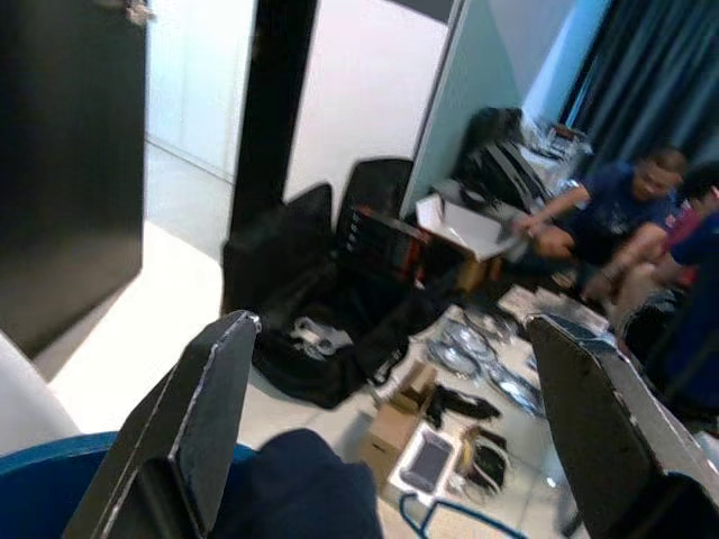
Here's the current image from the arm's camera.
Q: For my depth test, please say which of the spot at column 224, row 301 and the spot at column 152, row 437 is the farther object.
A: The spot at column 224, row 301
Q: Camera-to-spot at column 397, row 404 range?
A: 1.097m
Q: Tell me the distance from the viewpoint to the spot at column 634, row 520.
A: 0.069m
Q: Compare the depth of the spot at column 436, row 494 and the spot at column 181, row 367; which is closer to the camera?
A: The spot at column 181, row 367
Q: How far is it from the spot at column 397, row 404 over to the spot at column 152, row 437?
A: 1.080m
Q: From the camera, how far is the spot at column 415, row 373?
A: 1.154m
